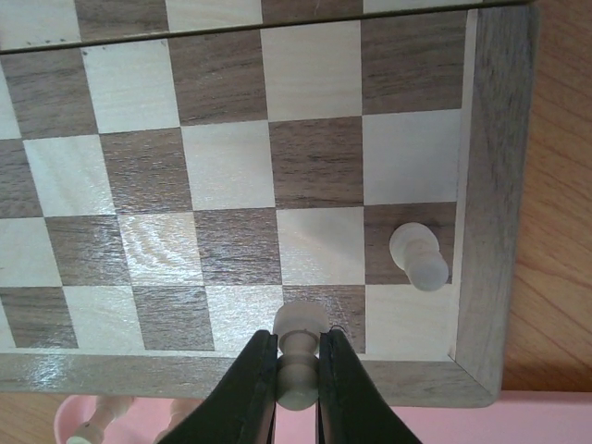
Pixel 530,319 from pixel 67,263, distance (cm)? roughly 19.6 centimeters
Pixel 530,319 is further than pixel 80,162 by how much (cm)? roughly 2.4 centimeters
What distance is pixel 61,186 from the camera at (cm)? roughly 13.5 centimeters
Camera distance of pixel 263,154 (cm)? roughly 12.3 centimeters
Would pixel 164,92 be more than 6 centimeters from the camera in this shot? Write 1 for yes and 0 for no. 1
